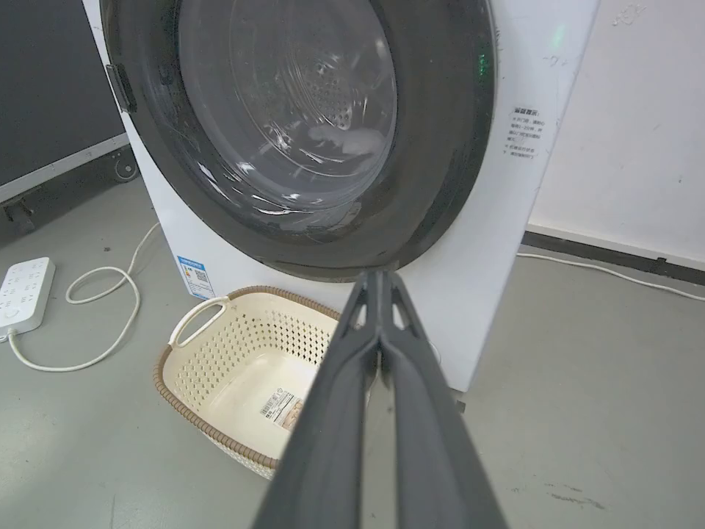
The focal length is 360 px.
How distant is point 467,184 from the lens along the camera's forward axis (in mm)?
334

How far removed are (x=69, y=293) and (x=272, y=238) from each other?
0.660m

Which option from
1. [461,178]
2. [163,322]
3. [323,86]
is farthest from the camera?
[163,322]

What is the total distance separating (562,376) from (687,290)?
46.8 cm

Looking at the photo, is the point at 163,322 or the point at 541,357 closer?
the point at 541,357

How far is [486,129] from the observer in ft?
0.999

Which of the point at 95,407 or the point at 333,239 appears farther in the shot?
the point at 95,407

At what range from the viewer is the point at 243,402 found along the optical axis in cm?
62.7

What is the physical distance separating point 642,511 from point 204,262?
0.816 meters

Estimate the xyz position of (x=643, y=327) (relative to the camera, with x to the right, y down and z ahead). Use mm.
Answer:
(631, 137, 738)

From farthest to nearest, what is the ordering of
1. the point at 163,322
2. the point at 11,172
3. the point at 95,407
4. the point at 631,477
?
the point at 11,172, the point at 163,322, the point at 95,407, the point at 631,477

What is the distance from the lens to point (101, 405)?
634mm

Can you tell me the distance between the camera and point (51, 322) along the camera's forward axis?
78.8 centimetres

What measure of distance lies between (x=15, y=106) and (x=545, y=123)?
1.207 meters

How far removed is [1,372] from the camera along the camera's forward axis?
2.266 feet

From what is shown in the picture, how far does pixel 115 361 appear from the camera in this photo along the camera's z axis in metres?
0.705

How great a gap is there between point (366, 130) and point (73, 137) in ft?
3.477

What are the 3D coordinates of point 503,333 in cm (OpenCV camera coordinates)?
(31.7, 14.6, 74.2)

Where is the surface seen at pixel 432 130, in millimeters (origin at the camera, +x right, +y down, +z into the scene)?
(74, -125, 330)

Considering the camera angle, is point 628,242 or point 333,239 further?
point 628,242

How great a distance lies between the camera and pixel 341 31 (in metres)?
0.375

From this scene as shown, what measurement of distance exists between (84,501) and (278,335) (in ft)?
1.194

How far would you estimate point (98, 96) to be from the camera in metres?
1.084
